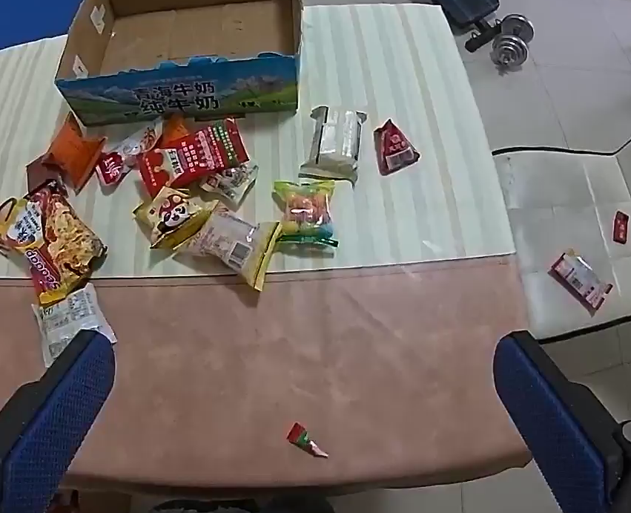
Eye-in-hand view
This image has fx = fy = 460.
**Question:** which one is more distant pixel 539,155 or pixel 393,376
Answer in a sentence.
**Answer:** In this photo, of pixel 539,155 and pixel 393,376, the more distant one is pixel 539,155.

**Question:** Distance, pixel 539,155 to pixel 393,376? Answer in a sentence.
**Answer:** The 3D distance between pixel 539,155 and pixel 393,376 comes to 65.3 centimeters.

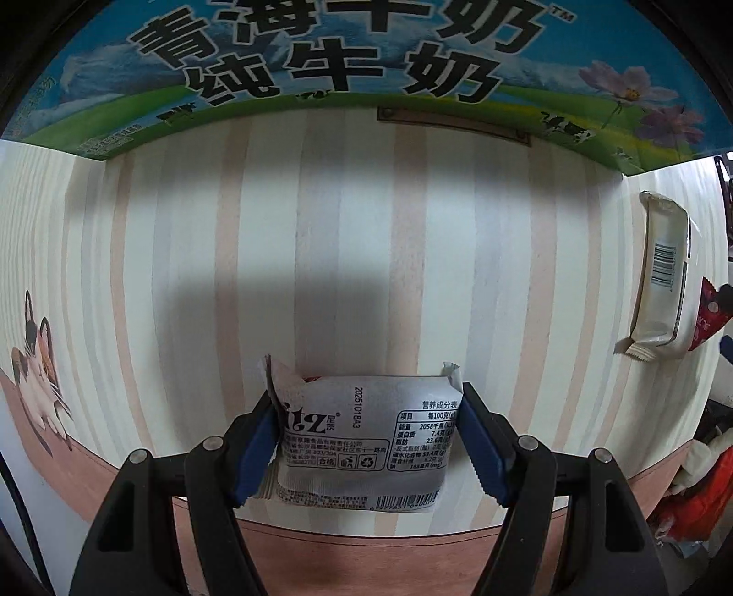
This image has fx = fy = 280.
**Question:** Distance, pixel 448,265 to pixel 417,218? Answer in a sentence.
**Answer:** The 3D distance between pixel 448,265 and pixel 417,218 comes to 2.4 centimeters.

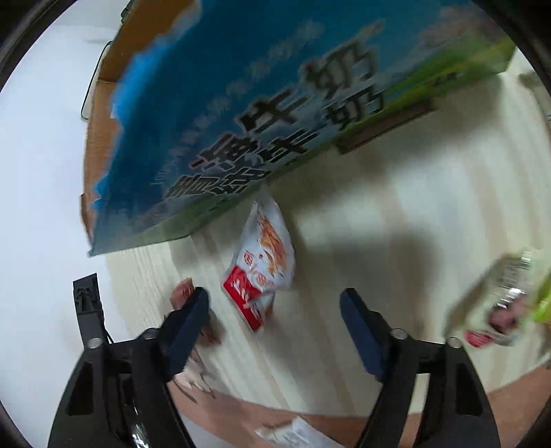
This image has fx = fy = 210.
**Question:** Distance, pixel 288,235 to pixel 204,406? Answer in a sentence.
**Answer:** The 3D distance between pixel 288,235 and pixel 204,406 comes to 47.5 centimeters.

